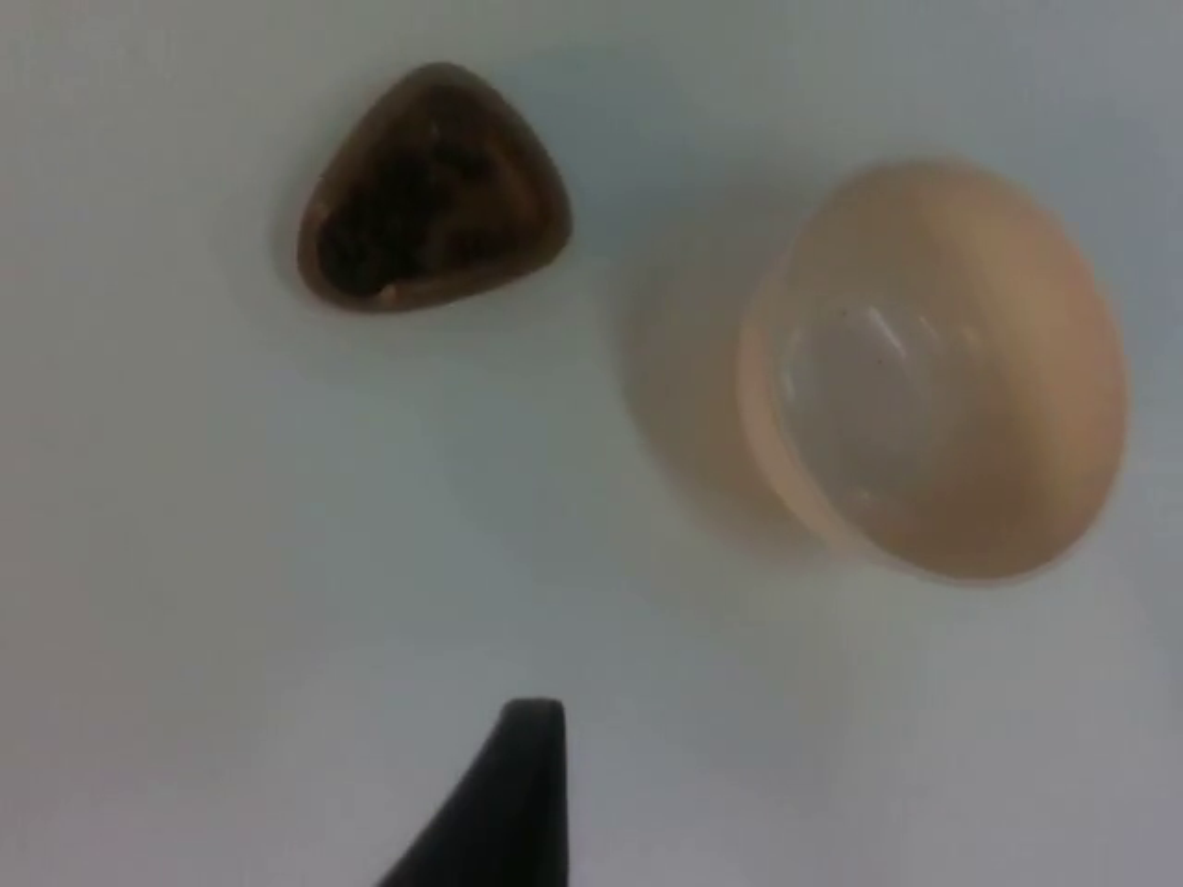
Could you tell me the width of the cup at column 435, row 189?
9.0 cm

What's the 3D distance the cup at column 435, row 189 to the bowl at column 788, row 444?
14.2 cm

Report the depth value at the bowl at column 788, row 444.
36.4 cm

